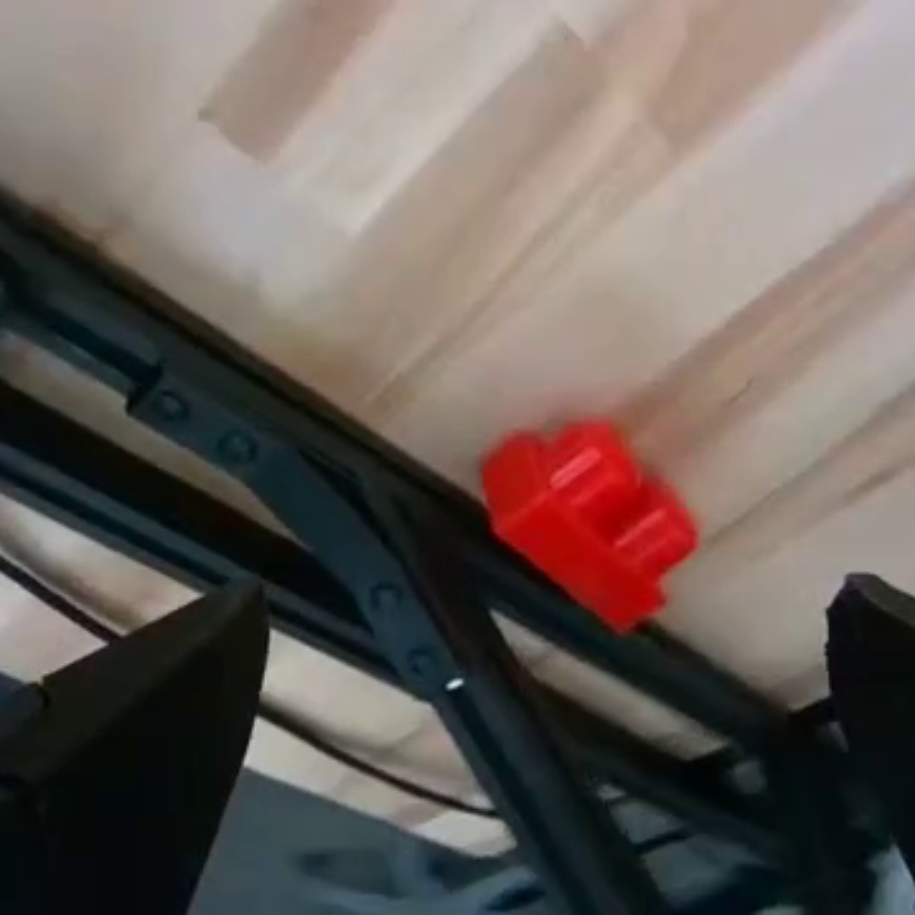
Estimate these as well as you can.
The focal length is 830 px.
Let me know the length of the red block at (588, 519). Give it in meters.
0.065 m.

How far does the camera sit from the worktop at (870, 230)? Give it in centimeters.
20.5 cm.

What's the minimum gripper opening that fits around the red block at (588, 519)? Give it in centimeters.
4.3 cm.

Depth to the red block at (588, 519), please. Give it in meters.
0.235 m.

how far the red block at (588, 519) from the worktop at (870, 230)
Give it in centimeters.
10.4 cm.

